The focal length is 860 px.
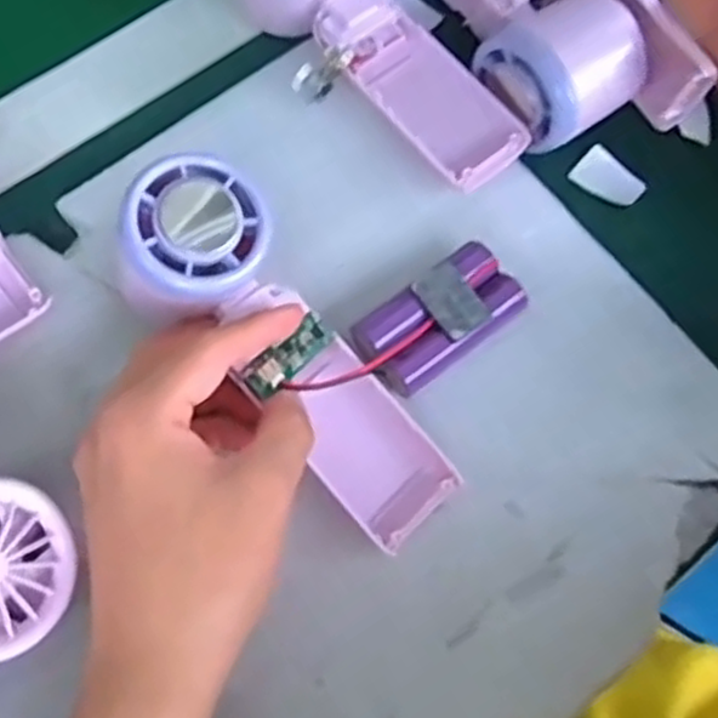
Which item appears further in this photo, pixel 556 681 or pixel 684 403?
pixel 684 403

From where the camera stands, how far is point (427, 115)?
0.374 metres

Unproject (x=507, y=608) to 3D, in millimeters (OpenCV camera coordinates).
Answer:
(54, 91, 343)

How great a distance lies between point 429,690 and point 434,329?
0.132 m

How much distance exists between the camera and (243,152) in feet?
1.250

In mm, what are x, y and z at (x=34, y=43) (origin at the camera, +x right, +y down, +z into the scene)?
(-323, -315, 806)

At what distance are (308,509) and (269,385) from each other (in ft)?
0.167

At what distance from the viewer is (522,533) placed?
35.0 centimetres

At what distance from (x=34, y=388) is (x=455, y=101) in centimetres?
21.8

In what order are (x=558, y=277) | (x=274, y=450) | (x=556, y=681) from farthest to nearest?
(x=558, y=277) > (x=556, y=681) > (x=274, y=450)

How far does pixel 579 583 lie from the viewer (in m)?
0.349

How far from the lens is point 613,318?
379 mm

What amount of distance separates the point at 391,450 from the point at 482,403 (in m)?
0.043

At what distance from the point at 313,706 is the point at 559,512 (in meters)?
0.118

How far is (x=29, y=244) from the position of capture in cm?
34.9

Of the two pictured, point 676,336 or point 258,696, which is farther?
point 676,336

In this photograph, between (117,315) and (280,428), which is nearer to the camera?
(280,428)

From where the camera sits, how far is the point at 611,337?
1.234 feet

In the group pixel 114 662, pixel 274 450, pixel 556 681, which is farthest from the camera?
pixel 556 681

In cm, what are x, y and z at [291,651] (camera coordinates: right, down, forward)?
(-2.6, 10.5, 32.6)

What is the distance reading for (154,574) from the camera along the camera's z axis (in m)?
0.264

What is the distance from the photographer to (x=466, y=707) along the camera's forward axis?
0.333m

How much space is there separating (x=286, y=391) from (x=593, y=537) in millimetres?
132
